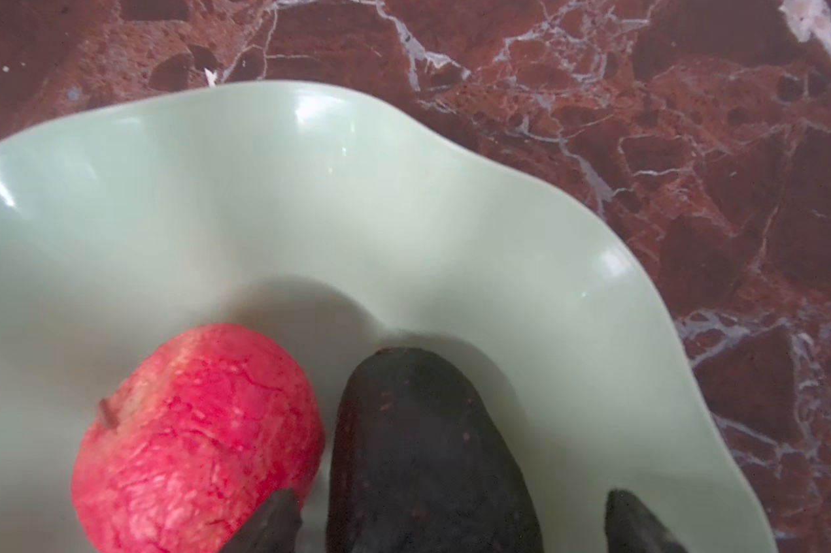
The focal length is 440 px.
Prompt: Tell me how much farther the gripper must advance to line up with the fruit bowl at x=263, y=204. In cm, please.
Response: 4.3 centimetres

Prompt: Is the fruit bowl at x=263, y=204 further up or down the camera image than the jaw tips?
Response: up

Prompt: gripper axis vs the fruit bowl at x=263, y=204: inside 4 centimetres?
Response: no

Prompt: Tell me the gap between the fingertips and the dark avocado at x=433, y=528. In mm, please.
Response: 4 millimetres

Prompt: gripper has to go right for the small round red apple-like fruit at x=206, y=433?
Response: no

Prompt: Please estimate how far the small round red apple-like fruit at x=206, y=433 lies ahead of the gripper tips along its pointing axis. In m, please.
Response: 0.011 metres

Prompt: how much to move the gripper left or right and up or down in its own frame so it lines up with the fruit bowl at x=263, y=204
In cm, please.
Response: left 4.4 centimetres, up 4.9 centimetres

